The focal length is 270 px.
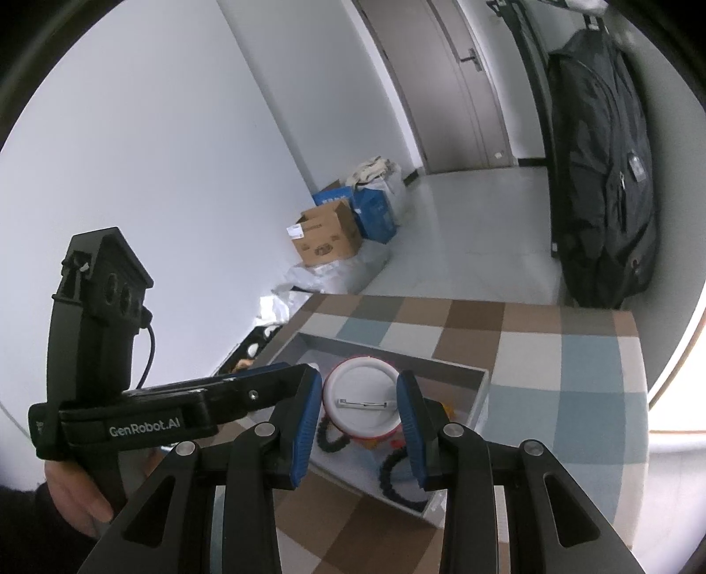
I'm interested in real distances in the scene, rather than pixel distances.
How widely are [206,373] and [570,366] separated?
1158 mm

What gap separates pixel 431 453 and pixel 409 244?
1.371 m

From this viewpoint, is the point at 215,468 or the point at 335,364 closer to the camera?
the point at 215,468

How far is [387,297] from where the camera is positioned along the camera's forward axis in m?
0.358

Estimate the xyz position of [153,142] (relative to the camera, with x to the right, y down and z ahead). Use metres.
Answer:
(-0.776, -0.617, 0.657)

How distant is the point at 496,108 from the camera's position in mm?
1543

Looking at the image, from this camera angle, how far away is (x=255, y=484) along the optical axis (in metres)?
0.053

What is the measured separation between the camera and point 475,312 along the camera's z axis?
0.918 ft

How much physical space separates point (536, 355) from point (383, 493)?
17.4 cm

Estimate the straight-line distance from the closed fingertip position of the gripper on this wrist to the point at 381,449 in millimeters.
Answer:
88

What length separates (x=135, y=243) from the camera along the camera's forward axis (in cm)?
69.6

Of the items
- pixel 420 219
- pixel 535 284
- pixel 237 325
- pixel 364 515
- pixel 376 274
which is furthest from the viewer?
pixel 420 219

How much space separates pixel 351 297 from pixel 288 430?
31.4cm

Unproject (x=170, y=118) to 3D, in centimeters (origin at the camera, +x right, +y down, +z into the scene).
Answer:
(-74.4, -74.0, 67.7)

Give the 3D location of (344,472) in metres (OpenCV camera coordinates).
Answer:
(-0.013, 0.133, 0.191)

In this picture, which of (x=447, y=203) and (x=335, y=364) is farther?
(x=447, y=203)

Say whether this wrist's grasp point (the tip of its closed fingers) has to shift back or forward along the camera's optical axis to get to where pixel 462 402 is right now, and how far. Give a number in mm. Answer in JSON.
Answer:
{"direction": "forward", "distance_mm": 52}

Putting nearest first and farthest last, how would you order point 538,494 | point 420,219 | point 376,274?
point 538,494 < point 376,274 < point 420,219

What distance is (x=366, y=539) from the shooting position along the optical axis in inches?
5.56

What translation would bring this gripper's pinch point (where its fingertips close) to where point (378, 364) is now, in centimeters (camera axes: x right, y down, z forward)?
(0.8, -0.9, 0.0)

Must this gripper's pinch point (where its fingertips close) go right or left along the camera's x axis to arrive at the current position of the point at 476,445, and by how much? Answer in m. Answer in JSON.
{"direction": "right", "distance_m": 0.033}

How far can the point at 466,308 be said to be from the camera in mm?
289

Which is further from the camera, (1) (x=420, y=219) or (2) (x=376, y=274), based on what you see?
(1) (x=420, y=219)

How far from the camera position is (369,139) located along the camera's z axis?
1717 mm

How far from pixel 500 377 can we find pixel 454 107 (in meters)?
2.388

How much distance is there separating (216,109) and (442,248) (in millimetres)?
1232

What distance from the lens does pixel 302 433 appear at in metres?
0.079
